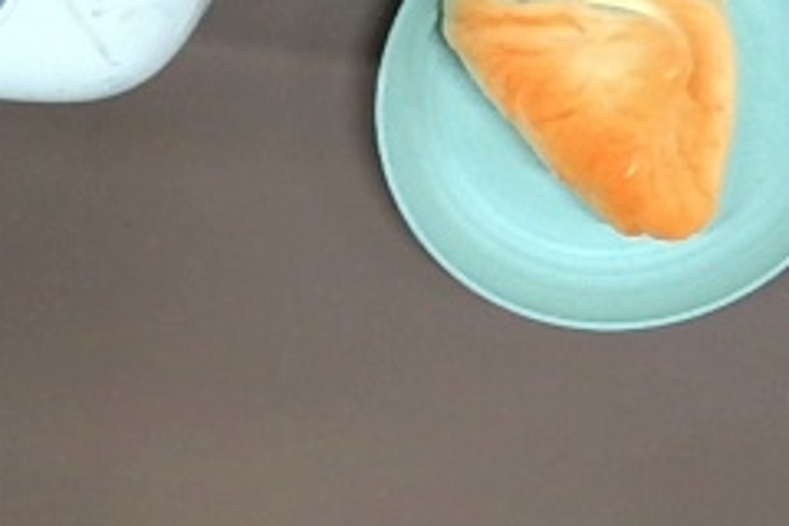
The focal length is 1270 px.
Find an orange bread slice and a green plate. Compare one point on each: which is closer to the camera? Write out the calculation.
Orange bread slice: at (606, 64), depth ≈ 47.4 cm
Green plate: at (475, 195), depth ≈ 54.3 cm
Depths: 47.4 < 54.3
Closer to the camera: orange bread slice
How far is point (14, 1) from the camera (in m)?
0.357
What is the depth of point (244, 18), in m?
0.522
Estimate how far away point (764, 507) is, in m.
0.620
